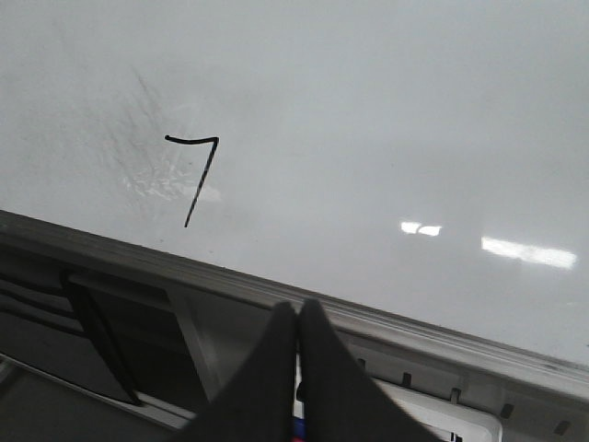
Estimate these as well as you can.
How much extra distance from the camera does the surface at (x=138, y=126) have compared with the surface at (x=331, y=366)?
266 mm
Estimate the distance from the camera to the surface at (x=515, y=159).
260 mm
Pick the nearer of the surface at (x=51, y=427) and the surface at (x=291, y=76).
the surface at (x=291, y=76)
Is the surface at (x=231, y=221) nearer than 460 mm to the camera or not?
yep
Judge whether the surface at (x=331, y=161) lies more than 700 mm away from the camera.
nope
